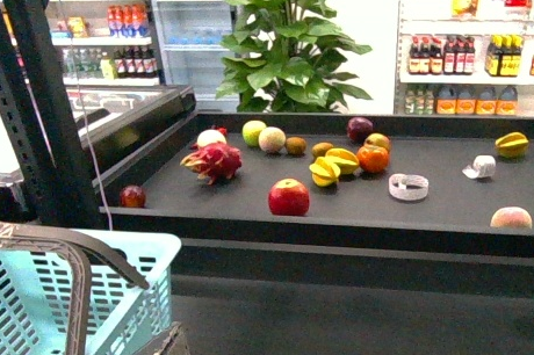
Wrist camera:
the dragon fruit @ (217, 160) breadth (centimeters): 9.4
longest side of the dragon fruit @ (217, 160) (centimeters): 13.5
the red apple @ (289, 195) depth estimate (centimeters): 103.6
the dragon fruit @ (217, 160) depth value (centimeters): 121.1
